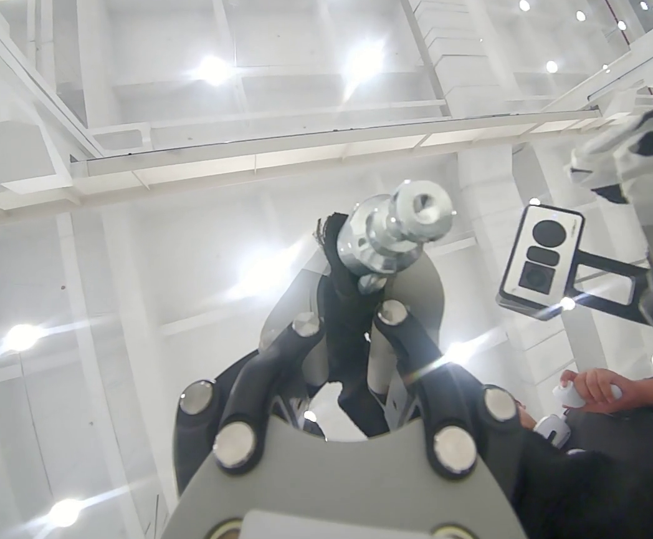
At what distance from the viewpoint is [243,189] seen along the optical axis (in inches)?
165.06

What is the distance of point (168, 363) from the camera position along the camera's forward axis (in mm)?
3850

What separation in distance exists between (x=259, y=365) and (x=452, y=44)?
5.915 metres

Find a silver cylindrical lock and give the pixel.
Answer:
(395, 232)

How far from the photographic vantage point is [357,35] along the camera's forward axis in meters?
4.207

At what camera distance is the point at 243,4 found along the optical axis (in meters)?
3.802

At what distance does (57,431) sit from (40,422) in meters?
0.227

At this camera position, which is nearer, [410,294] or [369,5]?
[410,294]

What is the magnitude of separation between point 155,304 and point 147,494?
2.326m

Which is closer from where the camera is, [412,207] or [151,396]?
[412,207]

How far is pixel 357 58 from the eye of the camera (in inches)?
166.92

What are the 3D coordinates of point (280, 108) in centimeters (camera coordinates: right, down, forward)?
(-62.6, -231.4, 412.2)

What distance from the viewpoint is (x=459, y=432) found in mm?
59

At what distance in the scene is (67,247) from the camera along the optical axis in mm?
3633

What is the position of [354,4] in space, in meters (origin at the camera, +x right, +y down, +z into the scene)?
(0.450, -4.074, 4.165)

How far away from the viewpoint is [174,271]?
398.8 cm

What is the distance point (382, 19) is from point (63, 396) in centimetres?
679.2
